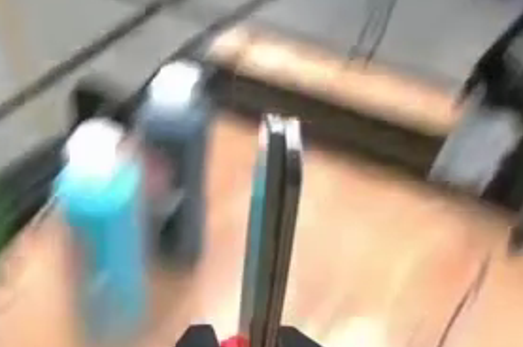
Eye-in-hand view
Operator: Could a parallel gripper set to 0.03 m close around the light blue bottle at (97, 185)?
Robot: No
Operator: How far into the scene is the light blue bottle at (97, 185), counting from the camera in metres? Roughly is fine.
Robot: The camera is 0.34 m from the light blue bottle at (97, 185).
